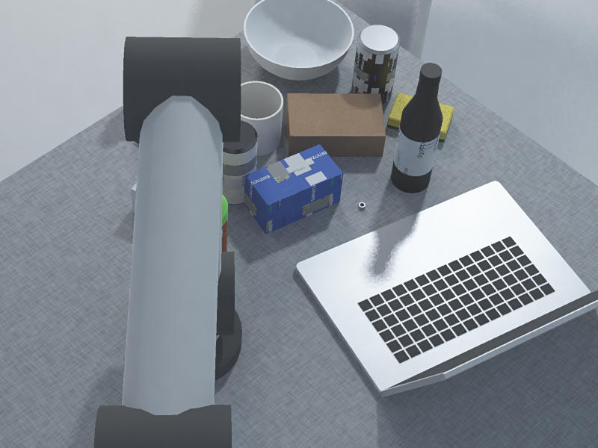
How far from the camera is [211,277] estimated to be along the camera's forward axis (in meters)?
1.181

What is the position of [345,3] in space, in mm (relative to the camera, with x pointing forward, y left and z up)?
(3130, -117, 555)

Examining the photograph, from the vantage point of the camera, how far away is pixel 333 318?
172.6cm

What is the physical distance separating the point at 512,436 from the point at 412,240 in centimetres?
33.2

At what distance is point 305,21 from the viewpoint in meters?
2.078

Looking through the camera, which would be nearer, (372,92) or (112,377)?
(112,377)

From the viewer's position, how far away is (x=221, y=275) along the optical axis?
1.563 m

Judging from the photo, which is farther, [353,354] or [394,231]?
[394,231]

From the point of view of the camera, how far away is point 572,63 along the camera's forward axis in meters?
3.042

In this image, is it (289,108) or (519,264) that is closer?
(519,264)

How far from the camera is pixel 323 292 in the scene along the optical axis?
1.752m

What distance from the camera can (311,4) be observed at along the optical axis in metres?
2.065

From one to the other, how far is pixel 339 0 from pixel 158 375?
2154 mm

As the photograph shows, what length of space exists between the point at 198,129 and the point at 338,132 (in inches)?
26.72

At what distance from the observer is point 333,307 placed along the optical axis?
5.701 ft

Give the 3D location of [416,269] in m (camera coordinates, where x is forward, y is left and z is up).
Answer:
(1.787, -0.169, -0.065)

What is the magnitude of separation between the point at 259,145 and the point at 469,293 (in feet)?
1.305
